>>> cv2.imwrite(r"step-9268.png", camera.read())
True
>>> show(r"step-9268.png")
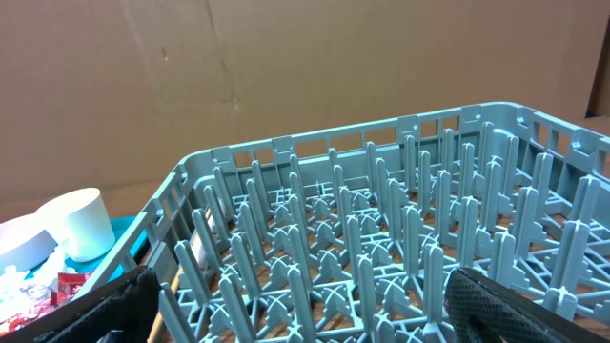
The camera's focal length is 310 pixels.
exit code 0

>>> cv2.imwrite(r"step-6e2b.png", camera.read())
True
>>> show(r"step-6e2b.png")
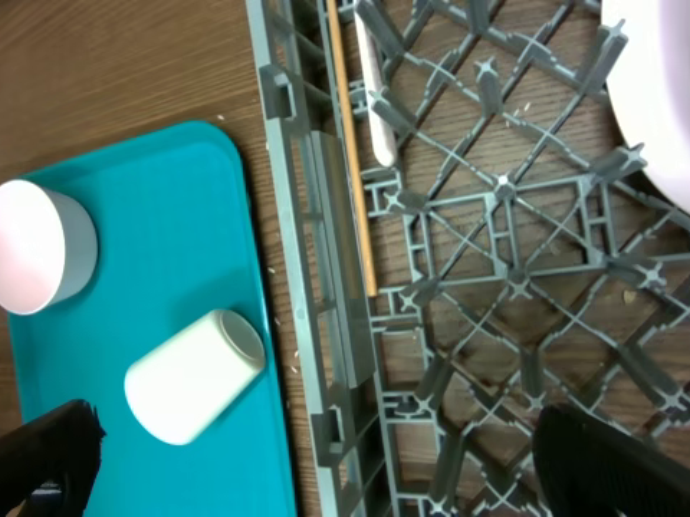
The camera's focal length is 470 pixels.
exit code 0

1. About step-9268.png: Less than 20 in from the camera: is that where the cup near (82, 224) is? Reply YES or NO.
YES.
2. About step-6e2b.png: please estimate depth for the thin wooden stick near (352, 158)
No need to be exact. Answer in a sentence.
From the look of it, the thin wooden stick near (352, 158) is 12 in from the camera.
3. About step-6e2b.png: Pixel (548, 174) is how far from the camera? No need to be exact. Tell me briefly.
The range from the camera to pixel (548, 174) is 11 in.
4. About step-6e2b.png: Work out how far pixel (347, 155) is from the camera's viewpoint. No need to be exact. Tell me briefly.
Along the camera's viewing axis, pixel (347, 155) is 12 in out.
